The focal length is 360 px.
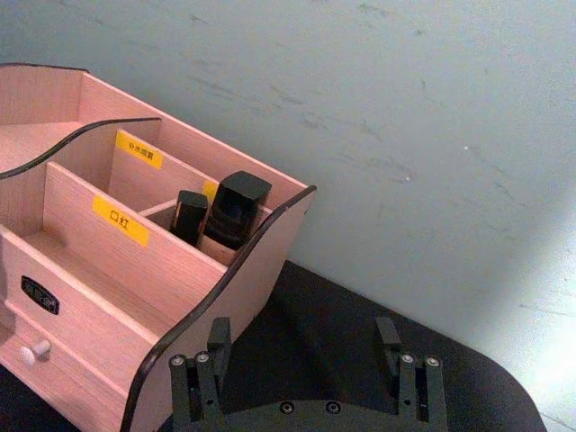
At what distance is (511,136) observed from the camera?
0.339 metres

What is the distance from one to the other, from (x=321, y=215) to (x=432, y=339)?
0.195 meters

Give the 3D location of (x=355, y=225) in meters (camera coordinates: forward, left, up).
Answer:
(0.418, -0.082, -0.011)

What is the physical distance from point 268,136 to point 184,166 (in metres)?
0.152

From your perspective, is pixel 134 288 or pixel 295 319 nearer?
pixel 134 288

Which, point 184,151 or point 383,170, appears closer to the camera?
point 184,151

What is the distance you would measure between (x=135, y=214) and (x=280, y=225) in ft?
0.319

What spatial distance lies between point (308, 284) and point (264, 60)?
255 mm

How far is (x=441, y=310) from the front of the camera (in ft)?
1.397

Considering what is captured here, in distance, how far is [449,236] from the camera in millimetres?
391

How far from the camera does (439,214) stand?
38.5cm

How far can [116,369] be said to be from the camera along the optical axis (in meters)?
0.189

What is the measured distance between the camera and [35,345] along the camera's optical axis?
0.219 metres

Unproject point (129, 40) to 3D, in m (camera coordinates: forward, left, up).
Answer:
(0.414, 0.185, 0.207)

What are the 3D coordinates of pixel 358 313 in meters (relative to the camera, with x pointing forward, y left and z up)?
(0.405, -0.083, -0.112)

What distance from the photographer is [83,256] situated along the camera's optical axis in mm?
265

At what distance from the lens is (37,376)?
22.0cm

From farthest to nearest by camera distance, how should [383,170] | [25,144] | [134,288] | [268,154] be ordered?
[268,154] → [383,170] → [25,144] → [134,288]

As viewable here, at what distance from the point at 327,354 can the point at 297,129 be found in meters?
0.237

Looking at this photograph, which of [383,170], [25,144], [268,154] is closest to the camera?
[25,144]

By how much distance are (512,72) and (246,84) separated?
261 millimetres

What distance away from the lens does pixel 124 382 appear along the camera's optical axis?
0.622 ft
